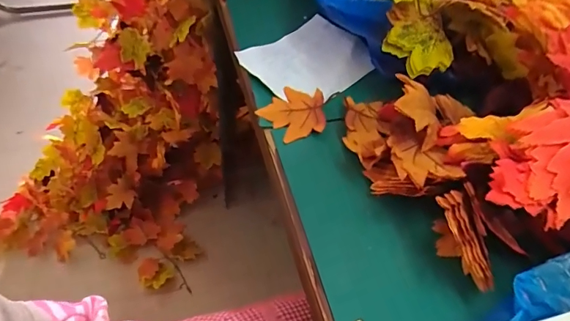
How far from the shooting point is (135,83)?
46.50 inches

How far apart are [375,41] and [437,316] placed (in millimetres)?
356

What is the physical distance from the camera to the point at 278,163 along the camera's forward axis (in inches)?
18.47

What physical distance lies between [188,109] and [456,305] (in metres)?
0.85

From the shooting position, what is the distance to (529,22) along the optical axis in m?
0.49

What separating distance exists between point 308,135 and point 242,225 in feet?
2.94

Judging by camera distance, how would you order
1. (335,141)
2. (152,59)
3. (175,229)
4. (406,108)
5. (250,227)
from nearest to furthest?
(406,108)
(335,141)
(152,59)
(175,229)
(250,227)

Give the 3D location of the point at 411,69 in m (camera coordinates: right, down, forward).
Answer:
(0.149, -0.106, 0.493)

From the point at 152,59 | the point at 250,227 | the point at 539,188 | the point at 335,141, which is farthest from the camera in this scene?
the point at 250,227

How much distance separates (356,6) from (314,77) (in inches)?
4.20

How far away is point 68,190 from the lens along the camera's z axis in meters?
1.15

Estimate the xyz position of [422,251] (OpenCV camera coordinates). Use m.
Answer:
(0.132, 0.087, 0.402)

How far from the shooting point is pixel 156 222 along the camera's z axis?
1238 millimetres

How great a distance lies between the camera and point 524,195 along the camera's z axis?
340 mm

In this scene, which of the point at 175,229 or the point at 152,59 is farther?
the point at 175,229

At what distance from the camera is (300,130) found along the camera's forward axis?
1.625 ft

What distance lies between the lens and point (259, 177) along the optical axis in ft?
4.29

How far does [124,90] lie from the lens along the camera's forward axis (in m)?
1.19

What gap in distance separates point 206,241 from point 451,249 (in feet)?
3.40

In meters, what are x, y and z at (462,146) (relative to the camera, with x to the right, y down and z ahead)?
(0.179, -0.014, 0.423)

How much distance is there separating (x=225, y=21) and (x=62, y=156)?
752 millimetres

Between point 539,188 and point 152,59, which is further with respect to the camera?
point 152,59

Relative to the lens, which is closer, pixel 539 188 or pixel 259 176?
pixel 539 188
